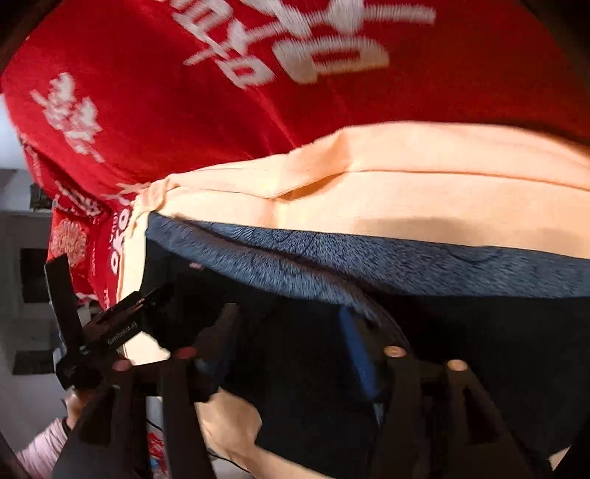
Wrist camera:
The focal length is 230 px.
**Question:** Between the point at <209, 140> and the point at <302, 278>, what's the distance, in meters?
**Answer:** Around 0.205 m

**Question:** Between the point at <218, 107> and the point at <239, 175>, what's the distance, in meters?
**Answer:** Around 0.086 m

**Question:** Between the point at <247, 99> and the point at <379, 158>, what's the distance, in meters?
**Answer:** Around 0.125 m

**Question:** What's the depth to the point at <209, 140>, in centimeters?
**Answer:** Around 23.7 cm

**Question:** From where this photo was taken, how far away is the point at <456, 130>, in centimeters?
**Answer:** Around 12.3 cm

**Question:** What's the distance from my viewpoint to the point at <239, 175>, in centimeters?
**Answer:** Around 25.2 cm

